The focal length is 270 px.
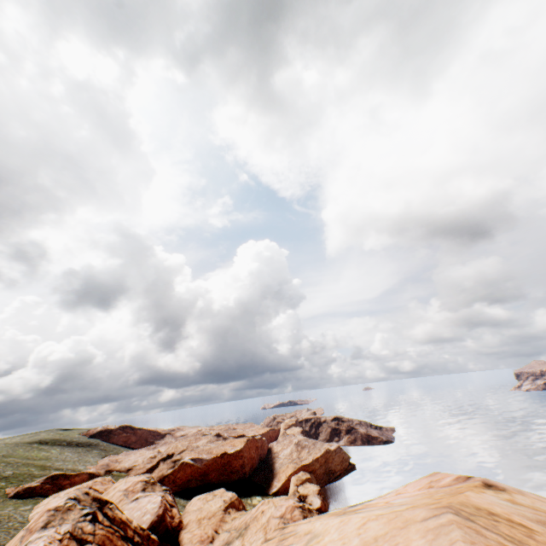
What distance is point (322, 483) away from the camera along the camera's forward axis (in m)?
67.3

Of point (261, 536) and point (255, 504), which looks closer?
point (261, 536)

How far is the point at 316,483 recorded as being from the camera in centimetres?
6506

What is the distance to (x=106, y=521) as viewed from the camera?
30.4 metres

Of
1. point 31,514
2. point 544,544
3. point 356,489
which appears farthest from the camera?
point 356,489

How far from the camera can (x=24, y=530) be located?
29.5m

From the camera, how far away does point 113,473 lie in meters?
62.0

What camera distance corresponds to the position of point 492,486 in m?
5.28

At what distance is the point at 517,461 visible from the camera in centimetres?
6738

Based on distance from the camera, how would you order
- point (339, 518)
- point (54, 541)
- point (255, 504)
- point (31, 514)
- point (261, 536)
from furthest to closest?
point (255, 504), point (31, 514), point (261, 536), point (54, 541), point (339, 518)

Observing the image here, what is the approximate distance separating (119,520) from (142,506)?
8741 millimetres

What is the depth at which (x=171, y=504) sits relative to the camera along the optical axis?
42.4m

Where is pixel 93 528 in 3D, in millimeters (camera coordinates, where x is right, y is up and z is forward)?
(-18717, -26630, 28453)

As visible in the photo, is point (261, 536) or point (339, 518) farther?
point (261, 536)

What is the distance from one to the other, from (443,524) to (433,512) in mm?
485

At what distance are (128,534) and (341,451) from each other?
56.2 meters

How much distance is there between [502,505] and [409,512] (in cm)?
158

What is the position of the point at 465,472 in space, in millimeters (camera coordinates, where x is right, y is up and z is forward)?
(46113, -47749, 65438)

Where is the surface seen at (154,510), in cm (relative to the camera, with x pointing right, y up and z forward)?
(-1641, -3299, 3791)

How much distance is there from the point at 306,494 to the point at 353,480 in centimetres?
1940

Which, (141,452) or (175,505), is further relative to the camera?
(141,452)

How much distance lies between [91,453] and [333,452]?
65216mm

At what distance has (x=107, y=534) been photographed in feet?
95.2
